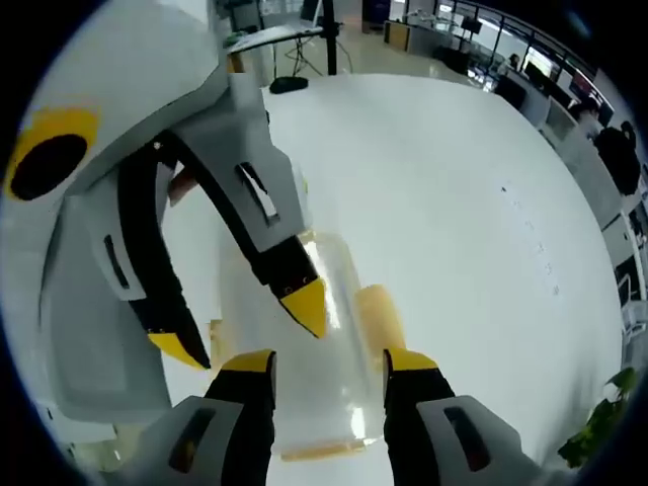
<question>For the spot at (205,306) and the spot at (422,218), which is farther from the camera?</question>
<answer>The spot at (422,218)</answer>
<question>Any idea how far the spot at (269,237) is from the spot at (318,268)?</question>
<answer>15.8 cm</answer>
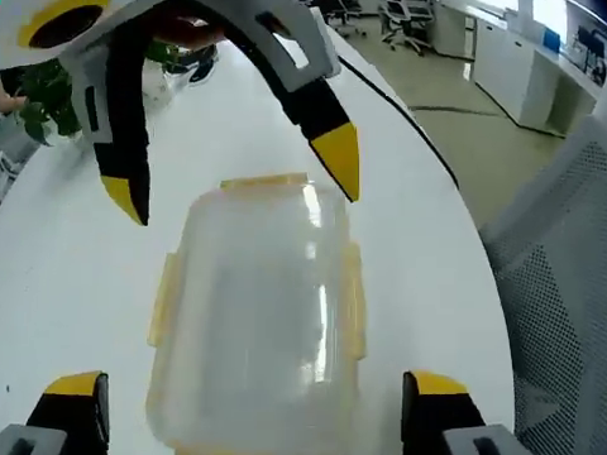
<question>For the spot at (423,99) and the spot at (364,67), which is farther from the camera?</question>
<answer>The spot at (423,99)</answer>
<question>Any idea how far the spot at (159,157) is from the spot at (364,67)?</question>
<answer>42.2 cm</answer>
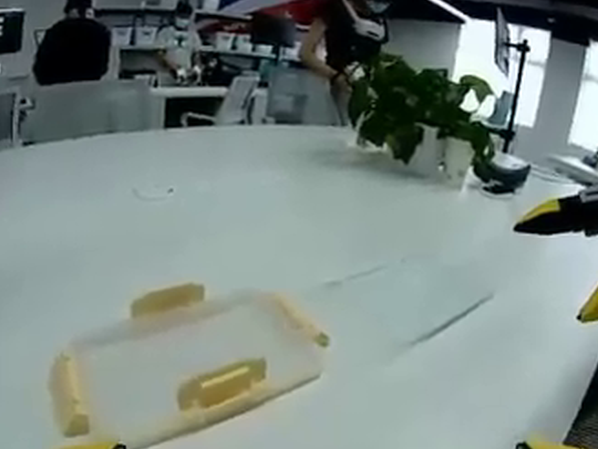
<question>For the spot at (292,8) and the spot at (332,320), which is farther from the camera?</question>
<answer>The spot at (292,8)</answer>
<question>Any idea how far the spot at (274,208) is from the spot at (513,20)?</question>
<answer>573.9 cm</answer>
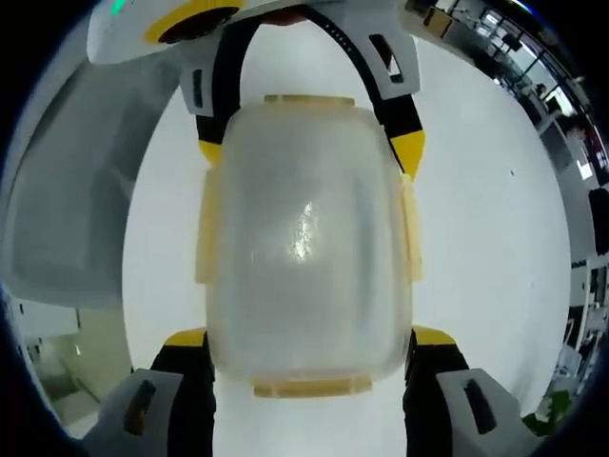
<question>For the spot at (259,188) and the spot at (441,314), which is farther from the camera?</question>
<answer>The spot at (441,314)</answer>
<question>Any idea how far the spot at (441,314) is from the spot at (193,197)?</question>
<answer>27.0 cm</answer>
